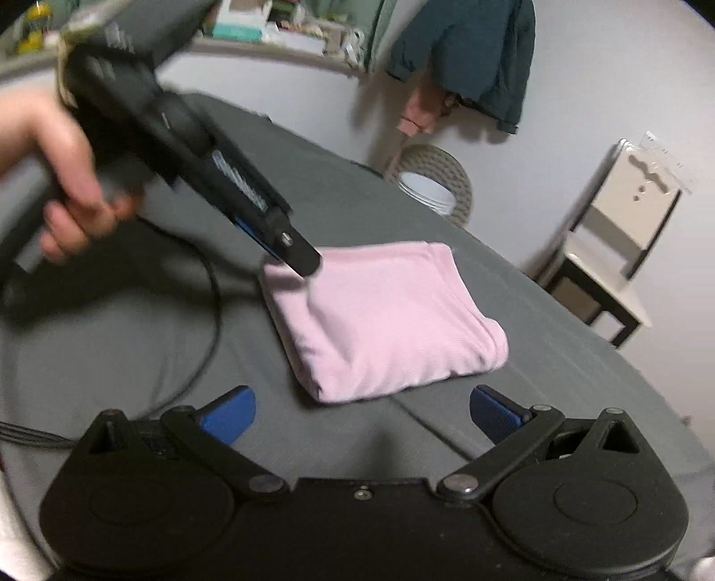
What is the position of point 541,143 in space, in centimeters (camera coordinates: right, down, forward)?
(79.1, -73.9, 118.4)

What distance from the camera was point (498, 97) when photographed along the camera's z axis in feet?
3.427

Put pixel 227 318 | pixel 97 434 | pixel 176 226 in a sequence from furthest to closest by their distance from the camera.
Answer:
pixel 176 226, pixel 227 318, pixel 97 434

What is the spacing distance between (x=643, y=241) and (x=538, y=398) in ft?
4.379

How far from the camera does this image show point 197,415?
3.44 inches

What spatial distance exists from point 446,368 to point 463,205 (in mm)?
1482

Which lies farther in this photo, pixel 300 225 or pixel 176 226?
pixel 300 225

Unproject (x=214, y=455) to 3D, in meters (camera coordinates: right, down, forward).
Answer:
(-0.034, 0.033, 0.065)

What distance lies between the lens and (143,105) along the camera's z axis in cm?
10.5

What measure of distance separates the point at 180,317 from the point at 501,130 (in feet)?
4.785

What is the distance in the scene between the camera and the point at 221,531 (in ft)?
0.141

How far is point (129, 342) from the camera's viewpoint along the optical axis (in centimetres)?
17.2

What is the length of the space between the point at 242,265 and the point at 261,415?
0.133 meters

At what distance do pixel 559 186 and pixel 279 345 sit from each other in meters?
1.496

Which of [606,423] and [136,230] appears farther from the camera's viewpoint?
[136,230]

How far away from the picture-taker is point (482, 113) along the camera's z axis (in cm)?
124.8

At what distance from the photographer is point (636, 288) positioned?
3.770ft

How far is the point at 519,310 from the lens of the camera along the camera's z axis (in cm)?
36.5

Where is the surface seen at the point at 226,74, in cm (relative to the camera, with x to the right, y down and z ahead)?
(-37.3, -64.3, 68.6)

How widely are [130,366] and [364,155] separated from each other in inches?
62.84

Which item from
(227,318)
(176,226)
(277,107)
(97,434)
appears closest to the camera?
(97,434)

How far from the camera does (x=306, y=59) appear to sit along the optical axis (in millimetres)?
852

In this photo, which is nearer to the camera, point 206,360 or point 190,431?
point 190,431
